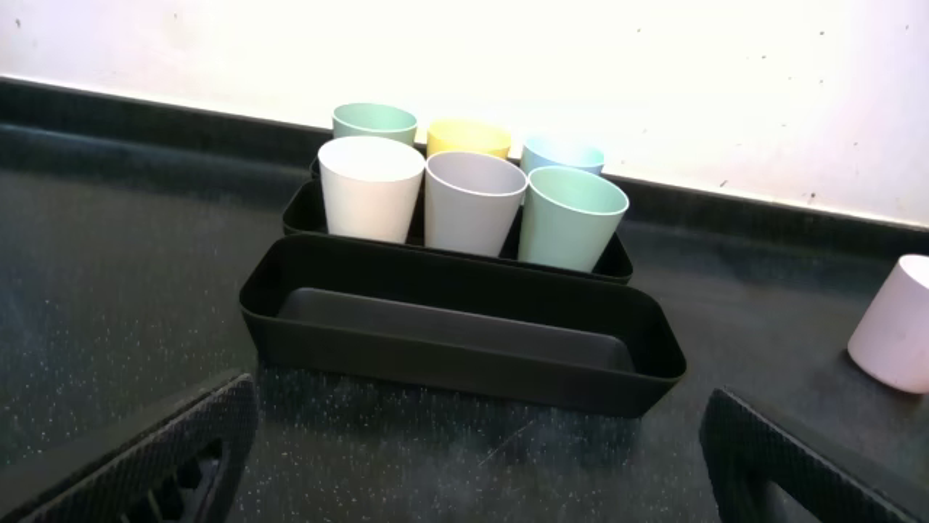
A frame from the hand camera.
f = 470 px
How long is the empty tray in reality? Around 26.6 centimeters.
